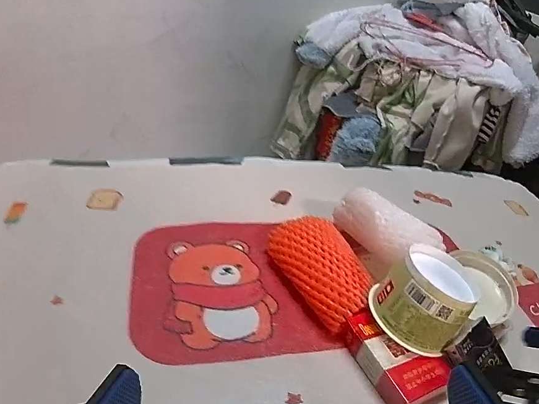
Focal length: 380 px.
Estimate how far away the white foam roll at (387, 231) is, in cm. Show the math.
Actual size ≈ 5.3 cm
Opposite edges: (373, 255), (401, 208)
Size in pixels = √((401 - 373)² + (255 - 208)²) = 55 px
Depth = focal length · actual size / size in pixels = 380 · 5.3 / 55 = 36.6 cm
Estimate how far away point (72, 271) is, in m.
0.32
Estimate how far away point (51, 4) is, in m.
0.67
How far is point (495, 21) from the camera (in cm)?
79.4
